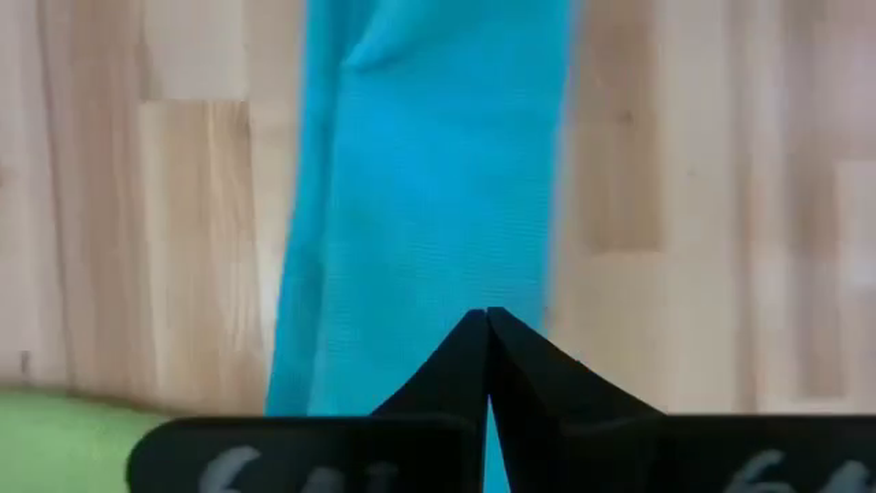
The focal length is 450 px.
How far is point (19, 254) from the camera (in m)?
0.170
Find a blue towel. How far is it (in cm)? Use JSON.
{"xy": [435, 73], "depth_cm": 17.9}
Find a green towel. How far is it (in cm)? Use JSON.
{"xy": [69, 437], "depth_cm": 16.5}
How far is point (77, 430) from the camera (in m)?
0.165
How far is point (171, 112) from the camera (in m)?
0.172
